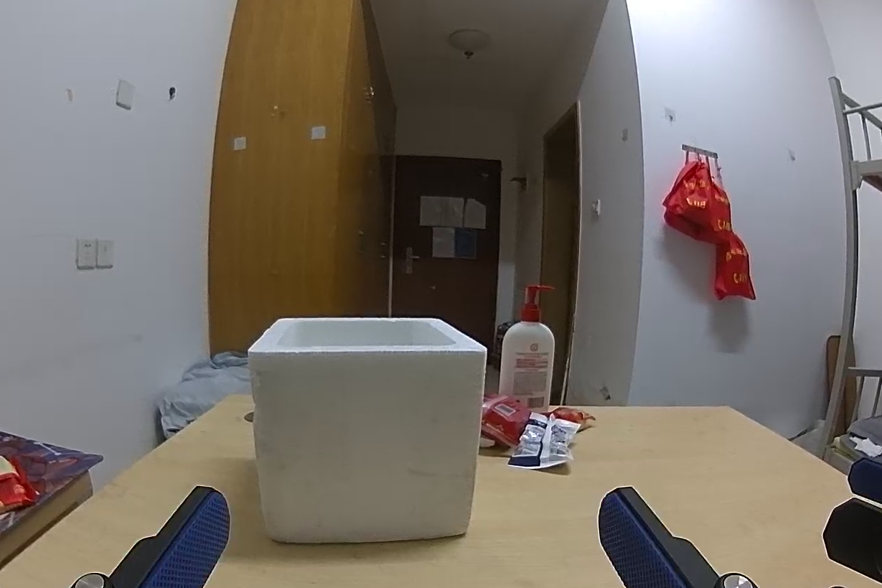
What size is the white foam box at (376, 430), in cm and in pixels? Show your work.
Actual size ≈ 17.0 cm
Edge pixels: (254, 430), (479, 430)
Apparent size = 479 − 254 = 225 px
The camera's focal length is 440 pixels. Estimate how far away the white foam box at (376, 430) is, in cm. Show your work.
Distance from the camera = focal length × actual size ÷ apparent size = 440 × 17.0 ÷ 225 = 33.2 cm
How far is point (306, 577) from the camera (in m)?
0.294
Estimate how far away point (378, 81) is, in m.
2.567
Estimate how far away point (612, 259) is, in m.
1.943
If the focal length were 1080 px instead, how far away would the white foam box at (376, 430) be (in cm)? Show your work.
Distance from the camera = focal length × actual size ÷ apparent size = 1080 × 17.0 ÷ 225 = 81.6 cm
